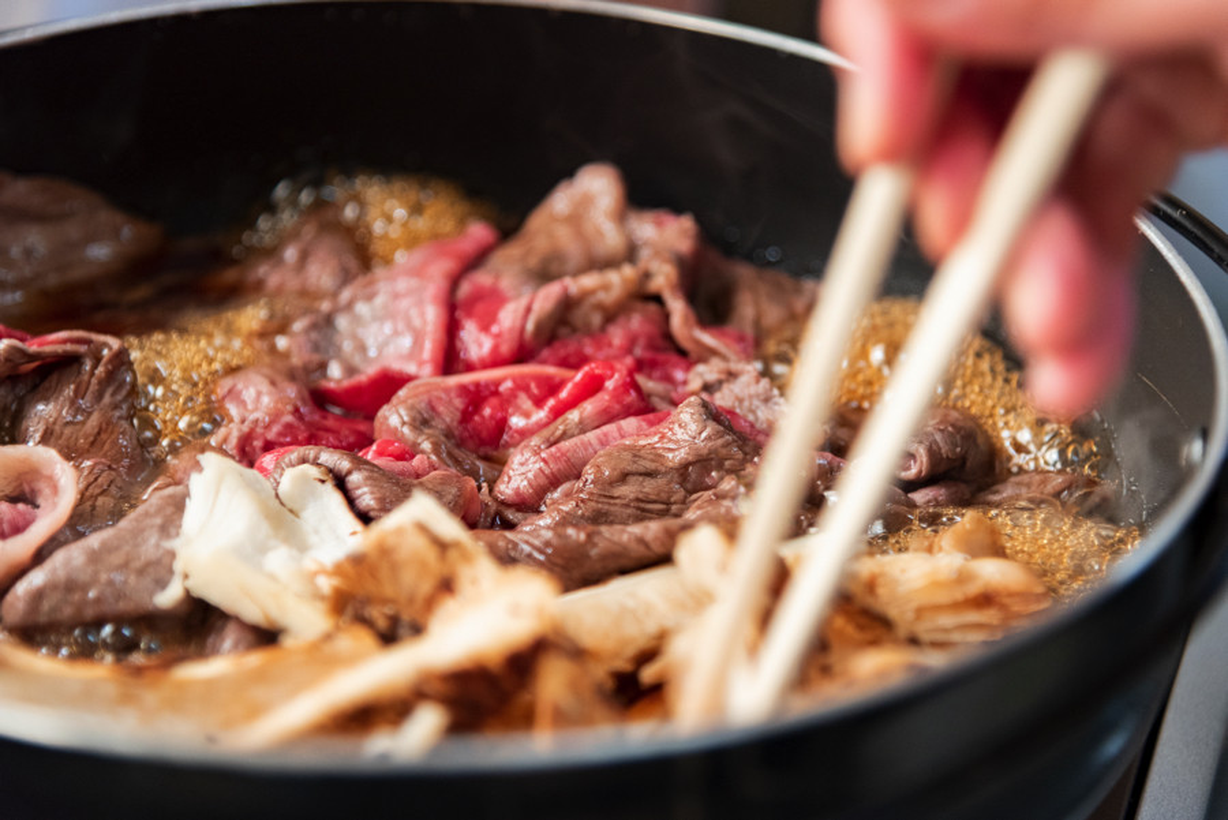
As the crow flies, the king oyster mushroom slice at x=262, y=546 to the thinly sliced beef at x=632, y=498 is 10 cm.
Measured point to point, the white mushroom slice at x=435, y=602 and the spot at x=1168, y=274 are 21 cm apart.
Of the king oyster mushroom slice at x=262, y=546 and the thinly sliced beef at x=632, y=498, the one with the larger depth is the thinly sliced beef.
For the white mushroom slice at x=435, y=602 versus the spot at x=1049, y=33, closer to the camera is the spot at x=1049, y=33.
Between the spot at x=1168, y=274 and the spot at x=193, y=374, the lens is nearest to the spot at x=1168, y=274.
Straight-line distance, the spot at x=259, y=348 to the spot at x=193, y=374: 3 cm.
